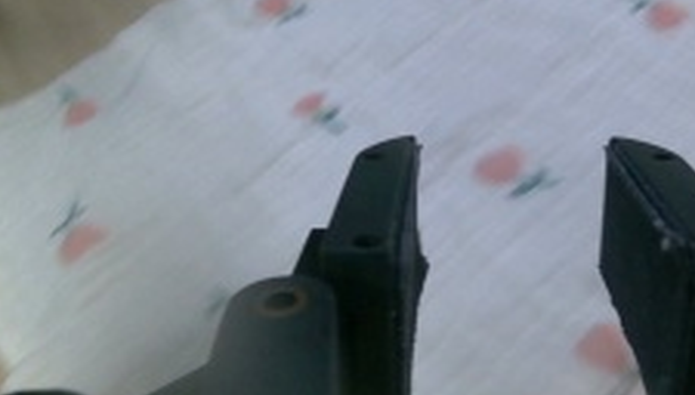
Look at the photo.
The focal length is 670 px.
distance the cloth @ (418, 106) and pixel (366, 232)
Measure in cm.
18.7 cm
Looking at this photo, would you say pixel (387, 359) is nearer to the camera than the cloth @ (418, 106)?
Yep
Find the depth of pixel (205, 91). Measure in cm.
29.7 cm
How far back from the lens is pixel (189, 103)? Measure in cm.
29.6 cm
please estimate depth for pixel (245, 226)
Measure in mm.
248 mm
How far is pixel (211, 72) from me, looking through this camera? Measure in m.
0.304 m
